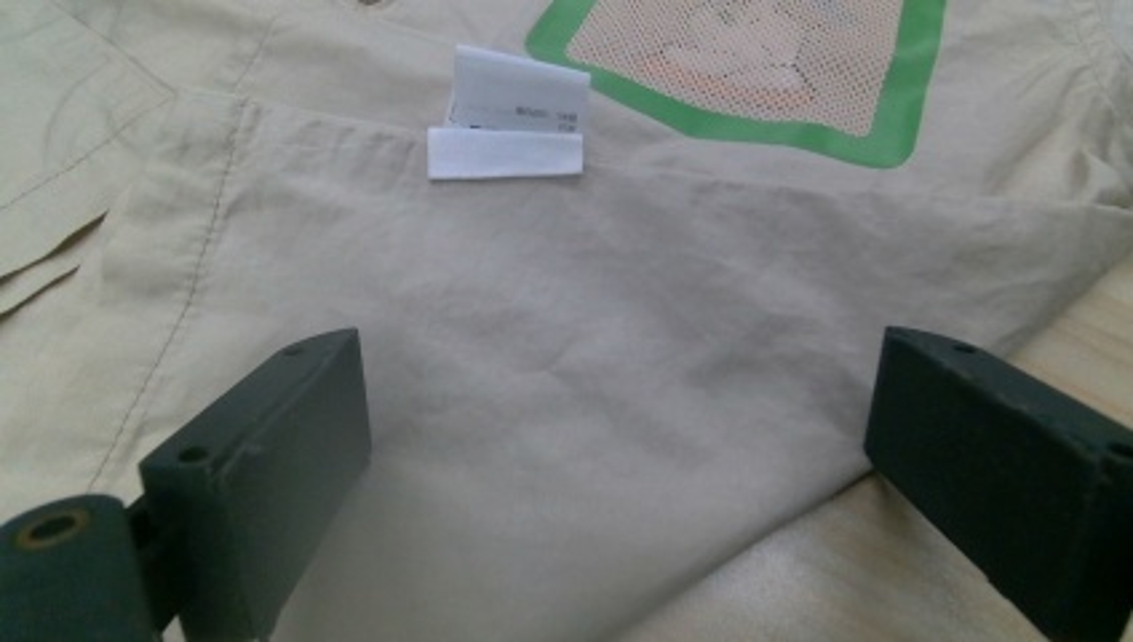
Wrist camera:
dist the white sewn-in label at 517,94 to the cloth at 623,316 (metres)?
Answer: 0.049 metres
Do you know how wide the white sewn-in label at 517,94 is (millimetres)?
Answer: 14 millimetres
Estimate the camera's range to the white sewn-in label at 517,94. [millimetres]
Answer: 115 millimetres
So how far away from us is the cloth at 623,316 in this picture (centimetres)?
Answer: 10.6 centimetres
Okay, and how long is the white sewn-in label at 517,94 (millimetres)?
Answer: 26 millimetres
